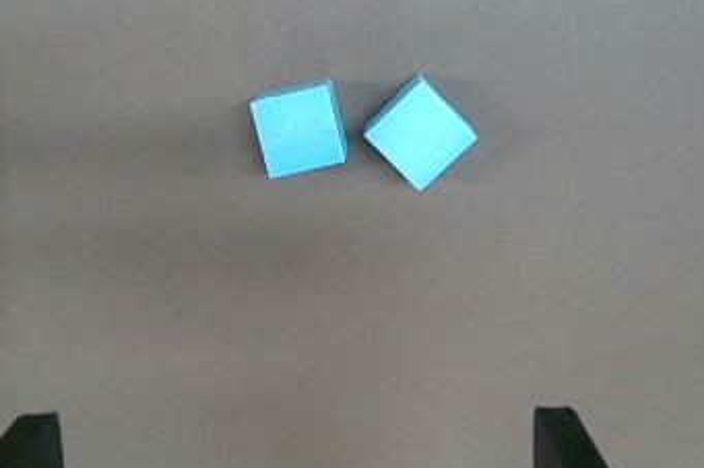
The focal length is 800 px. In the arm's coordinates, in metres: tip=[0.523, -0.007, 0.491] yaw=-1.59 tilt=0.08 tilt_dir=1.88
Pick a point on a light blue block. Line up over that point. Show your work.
Light blue block: at (418, 130)
Where the gripper would land: (379, 128)
Error right in the image ≈ 0.029 m
Error up in the image ≈ -0.002 m
Image right, in the arm's axes = (cos(yaw), sin(yaw)) = (cos(-1.59), sin(-1.59)) = (-0.019, -1.000)
Image up, in the arm's axes = (-sin(yaw), cos(yaw)) = (1.000, -0.019)
Move = error right * image right + error up * image up = 0.029 * (-0.019, -1.000) + (-0.002) * (1.000, -0.019) = (-0.003, -0.029) m
Goal = tip + move = (0.523, -0.007) + (-0.003, -0.029) = (0.520, -0.036) m
Distance to move = sqrt((-0.003)^2 + (-0.029)^2) = 0.029 m
Already lined up (within 0.02 m)? 0.029 >= 0.02, so no
